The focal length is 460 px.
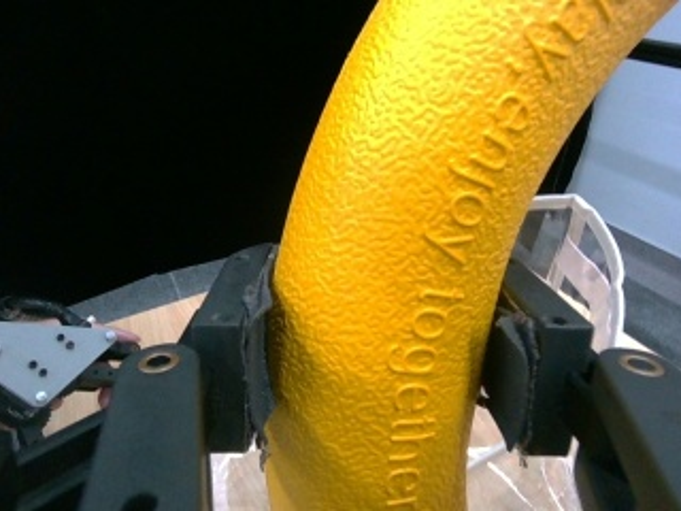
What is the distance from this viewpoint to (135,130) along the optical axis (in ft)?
3.54

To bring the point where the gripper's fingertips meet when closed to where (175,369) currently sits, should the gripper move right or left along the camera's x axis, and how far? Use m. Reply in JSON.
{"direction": "left", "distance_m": 0.031}

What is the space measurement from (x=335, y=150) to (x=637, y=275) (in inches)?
71.93

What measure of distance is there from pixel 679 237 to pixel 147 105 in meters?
1.62

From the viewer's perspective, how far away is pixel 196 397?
0.06 m

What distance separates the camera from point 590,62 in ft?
0.23

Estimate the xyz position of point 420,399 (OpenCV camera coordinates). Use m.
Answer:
(0.013, 0.024, 0.078)

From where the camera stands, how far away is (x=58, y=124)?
0.99 meters

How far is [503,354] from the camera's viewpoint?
0.08 metres

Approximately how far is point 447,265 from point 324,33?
125.0 cm

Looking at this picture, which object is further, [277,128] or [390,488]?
[277,128]

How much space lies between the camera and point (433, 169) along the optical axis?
0.07 meters

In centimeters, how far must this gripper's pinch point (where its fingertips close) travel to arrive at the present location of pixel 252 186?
125.9

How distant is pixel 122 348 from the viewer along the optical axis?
33.4cm

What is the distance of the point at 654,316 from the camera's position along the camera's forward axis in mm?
1422

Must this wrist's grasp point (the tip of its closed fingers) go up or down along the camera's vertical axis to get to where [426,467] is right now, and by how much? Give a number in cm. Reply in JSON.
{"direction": "down", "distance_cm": 2.9}

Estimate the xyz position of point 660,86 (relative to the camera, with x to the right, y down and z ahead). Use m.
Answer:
(0.973, -0.514, 1.416)

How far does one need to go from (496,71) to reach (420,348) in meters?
0.04

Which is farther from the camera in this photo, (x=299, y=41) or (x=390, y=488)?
(x=299, y=41)

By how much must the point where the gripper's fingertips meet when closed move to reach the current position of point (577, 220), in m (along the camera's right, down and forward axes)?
(0.166, -0.034, 0.226)

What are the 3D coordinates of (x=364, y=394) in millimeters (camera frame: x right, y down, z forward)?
(4, 23, 77)

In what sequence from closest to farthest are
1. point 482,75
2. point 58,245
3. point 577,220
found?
point 482,75 → point 577,220 → point 58,245

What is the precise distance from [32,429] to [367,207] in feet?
1.04

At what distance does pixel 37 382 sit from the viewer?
0.26m

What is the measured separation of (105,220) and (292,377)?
124.0 cm

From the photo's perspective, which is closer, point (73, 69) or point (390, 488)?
point (390, 488)

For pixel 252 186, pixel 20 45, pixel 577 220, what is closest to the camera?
pixel 577 220
